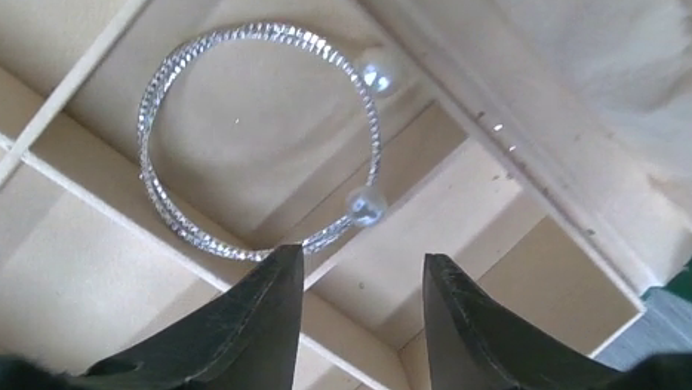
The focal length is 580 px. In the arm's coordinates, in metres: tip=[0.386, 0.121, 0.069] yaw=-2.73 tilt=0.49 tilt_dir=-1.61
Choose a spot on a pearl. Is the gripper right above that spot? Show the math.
Pearl: at (366, 205)
Spot straight below the gripper: (345, 225)
Gap right in the picture ≈ 0.005 m
Gap up in the picture ≈ 0.007 m
Picture right, in the arm's axes = (cos(yaw), sin(yaw)) = (cos(-2.73), sin(-2.73)) = (-0.916, -0.400)
Picture up, in the arm's axes = (-sin(yaw), cos(yaw)) = (0.400, -0.916)
Move = gap right * picture right + gap up * picture up = 0.005 * (-0.916, -0.400) + 0.007 * (0.400, -0.916) = (-0.002, -0.008) m
New position = tip + move = (0.386, 0.121) + (-0.002, -0.008) = (0.384, 0.113) m
Length of the move = sqrt((-0.002)^2 + (-0.008)^2) = 0.008 m
Lined up (within 0.02 m)? 0.008 < 0.02, so yes
